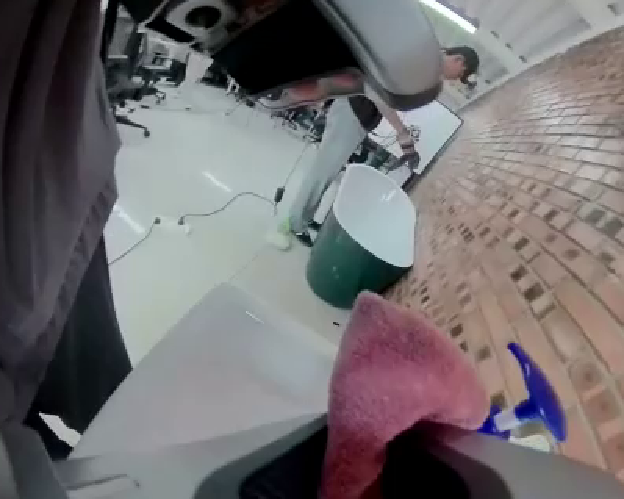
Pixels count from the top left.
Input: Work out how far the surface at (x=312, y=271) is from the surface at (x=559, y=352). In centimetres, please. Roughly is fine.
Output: Roughly 133 cm
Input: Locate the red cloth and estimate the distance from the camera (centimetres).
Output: (x=391, y=360), 7 cm
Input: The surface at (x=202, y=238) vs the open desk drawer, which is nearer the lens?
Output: No open desk drawer in view, so I can't say.
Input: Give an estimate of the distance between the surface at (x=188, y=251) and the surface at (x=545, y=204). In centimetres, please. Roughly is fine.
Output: Roughly 157 cm
